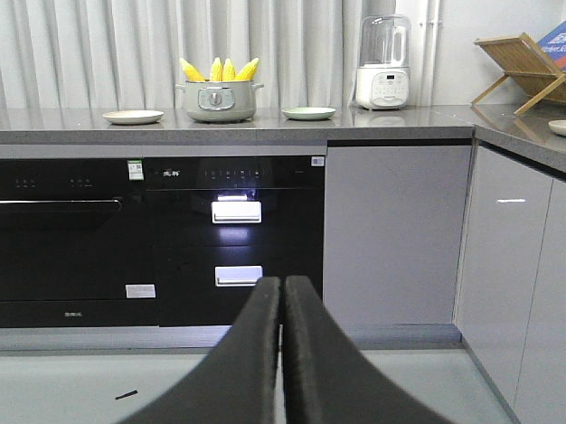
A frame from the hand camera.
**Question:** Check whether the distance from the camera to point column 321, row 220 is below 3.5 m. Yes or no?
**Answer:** yes

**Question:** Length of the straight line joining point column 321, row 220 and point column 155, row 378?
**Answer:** 0.76 m

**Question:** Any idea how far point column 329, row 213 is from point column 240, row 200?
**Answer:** 0.29 m

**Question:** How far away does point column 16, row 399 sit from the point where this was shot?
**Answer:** 1.42 m

